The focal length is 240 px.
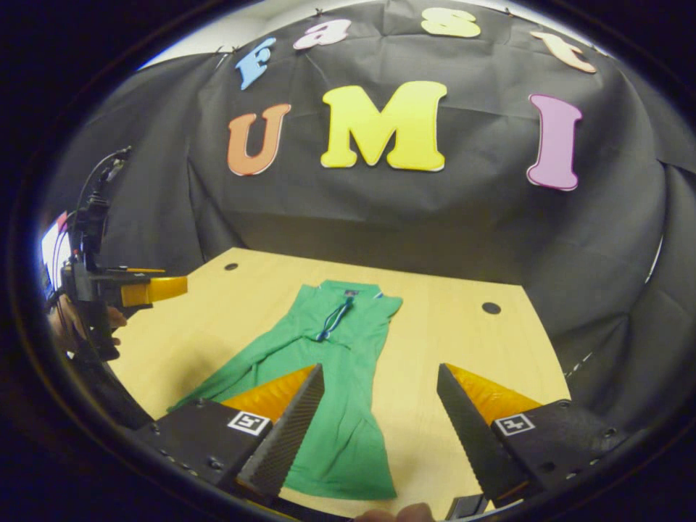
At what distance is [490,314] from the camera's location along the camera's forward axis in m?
0.476

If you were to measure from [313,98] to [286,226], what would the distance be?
1.632 feet

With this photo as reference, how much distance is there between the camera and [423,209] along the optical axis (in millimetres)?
572

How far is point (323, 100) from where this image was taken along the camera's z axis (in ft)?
1.772

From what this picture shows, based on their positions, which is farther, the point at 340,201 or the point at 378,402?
the point at 340,201

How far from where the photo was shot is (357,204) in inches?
25.22

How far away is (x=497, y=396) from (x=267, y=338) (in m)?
0.428

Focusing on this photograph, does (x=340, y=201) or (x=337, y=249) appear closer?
(x=340, y=201)

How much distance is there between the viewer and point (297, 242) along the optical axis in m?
0.792

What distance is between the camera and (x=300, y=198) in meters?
0.701

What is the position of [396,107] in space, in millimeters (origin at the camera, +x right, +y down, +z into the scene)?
(107, -461, 478)

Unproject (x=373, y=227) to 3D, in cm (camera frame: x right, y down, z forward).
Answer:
(7.0, -10.9, 65.5)

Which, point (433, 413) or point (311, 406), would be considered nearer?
point (311, 406)

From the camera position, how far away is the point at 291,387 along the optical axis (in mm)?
111

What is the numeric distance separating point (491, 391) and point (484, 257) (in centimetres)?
60.2

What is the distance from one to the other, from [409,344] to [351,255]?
406 millimetres

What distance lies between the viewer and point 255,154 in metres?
0.693

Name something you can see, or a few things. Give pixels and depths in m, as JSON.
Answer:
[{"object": "wooden table", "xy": [439, 349], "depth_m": 0.396}, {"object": "green polo shirt", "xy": [337, 363], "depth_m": 0.379}]
